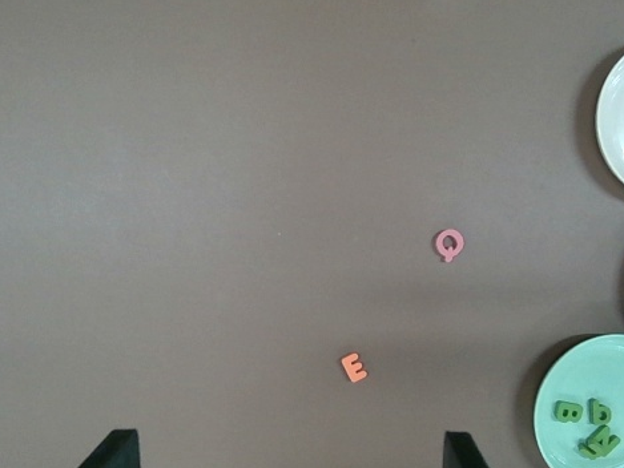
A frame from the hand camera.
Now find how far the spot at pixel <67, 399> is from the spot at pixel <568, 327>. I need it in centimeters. 60.6 centimeters
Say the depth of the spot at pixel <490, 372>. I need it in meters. 0.617 meters
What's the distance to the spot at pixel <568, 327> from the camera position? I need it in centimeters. 62.4 centimeters
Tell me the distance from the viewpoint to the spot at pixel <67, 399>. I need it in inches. 23.1 inches
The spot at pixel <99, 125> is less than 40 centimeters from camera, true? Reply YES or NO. NO
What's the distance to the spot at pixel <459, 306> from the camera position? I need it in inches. 24.2 inches
